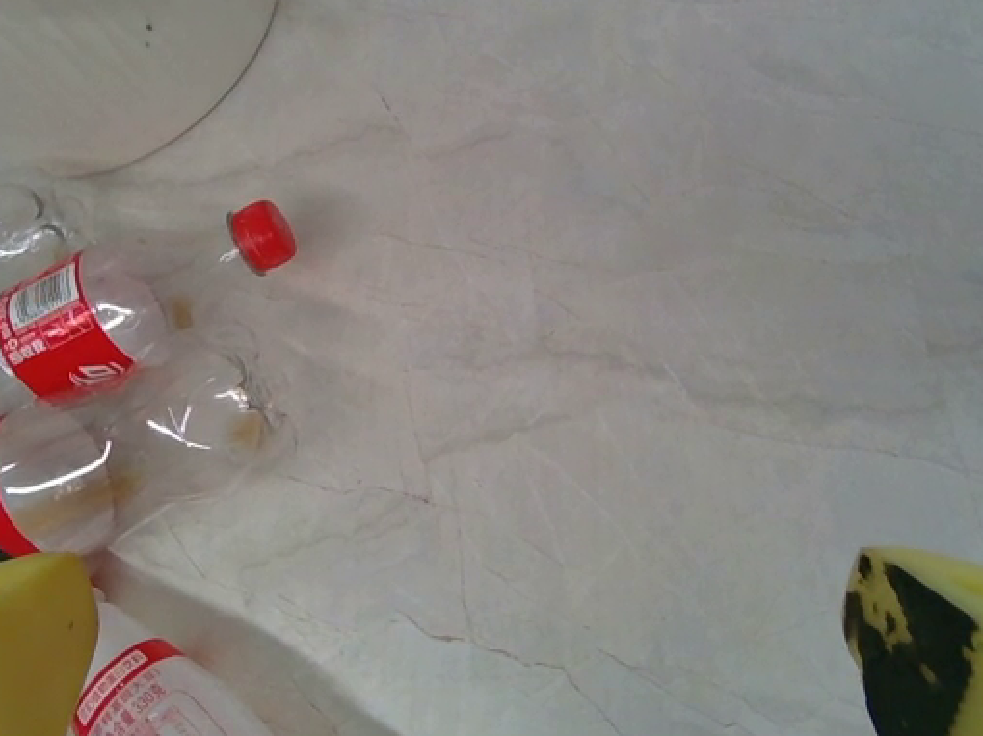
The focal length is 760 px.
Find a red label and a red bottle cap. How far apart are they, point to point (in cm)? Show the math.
Red label: at (54, 345), depth ≈ 32.2 cm
Red bottle cap: at (261, 230), depth ≈ 33.1 cm
Gap across the image ≈ 10.0 cm
Depth gap = 33.1 - 32.2 = 0.9 cm
Straight-line distance = √(gap across the image² + depth gap²) = √(10.0² + 0.9²) = 10.0 cm
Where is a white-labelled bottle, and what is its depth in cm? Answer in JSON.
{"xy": [149, 706], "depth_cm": 27.0}
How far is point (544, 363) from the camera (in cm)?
32.3
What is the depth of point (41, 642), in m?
0.083
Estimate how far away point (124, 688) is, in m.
0.277
